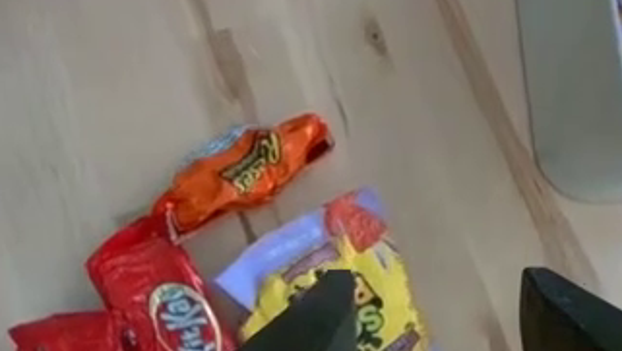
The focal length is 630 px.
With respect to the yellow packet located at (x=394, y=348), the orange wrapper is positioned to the left in the frame.
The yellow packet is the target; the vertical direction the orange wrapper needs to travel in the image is down.
